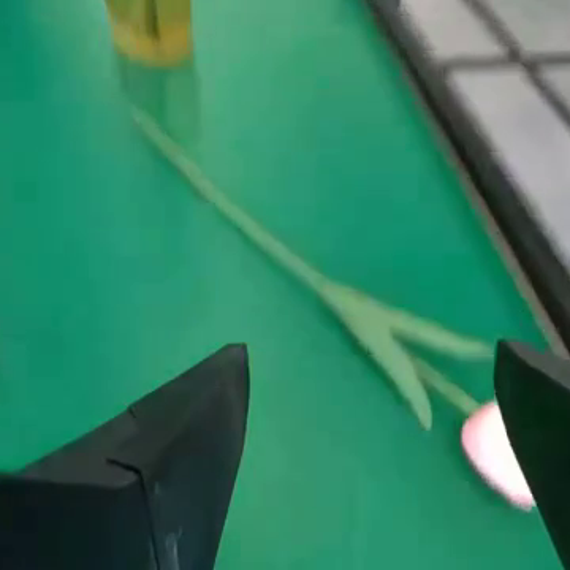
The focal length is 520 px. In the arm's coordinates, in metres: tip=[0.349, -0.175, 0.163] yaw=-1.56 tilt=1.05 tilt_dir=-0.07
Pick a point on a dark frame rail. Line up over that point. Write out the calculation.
Dark frame rail: at (524, 238)
Where the gripper would land: (287, 539)
Offset right in the picture ~ 0.146 m
Offset up in the picture ~ 0.178 m
Picture right, in the arm's axes = (cos(yaw), sin(yaw)) = (cos(-1.56), sin(-1.56)) = (0.011, -1.000)
Picture up, in the arm's axes = (-sin(yaw), cos(yaw)) = (1.000, 0.011)
Move = offset right * picture right + offset up * picture up = 0.146 * (0.011, -1.000) + 0.178 * (1.000, 0.011) = (0.180, -0.144) m
Target = tip + move = (0.349, -0.175) + (0.180, -0.144) = (0.529, -0.319) m
Distance to move = sqrt(0.180**2 + (-0.144)**2) = 0.231 m
Lined up to begin with (within 0.02 m)? 0.231 >= 0.02, so no
